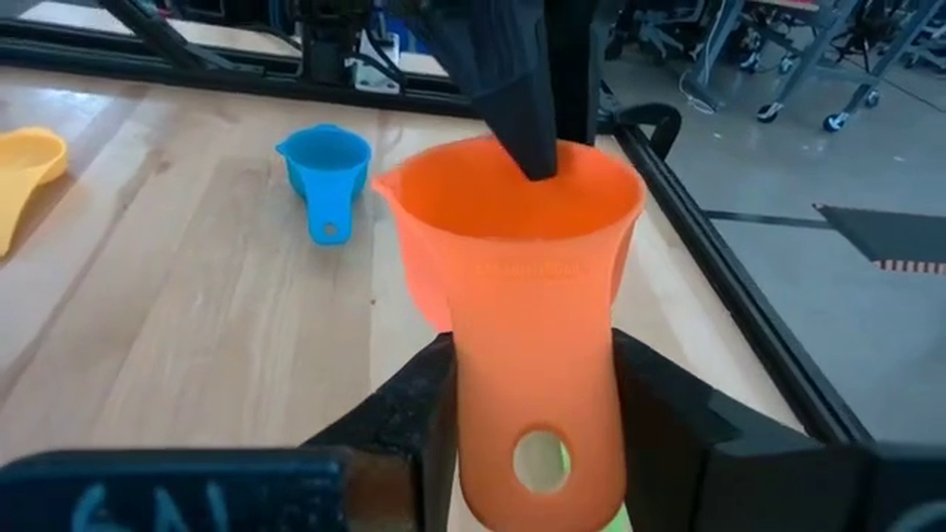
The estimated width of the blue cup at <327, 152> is 2.3 inches.
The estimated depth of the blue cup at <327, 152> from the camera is 16.5 inches.
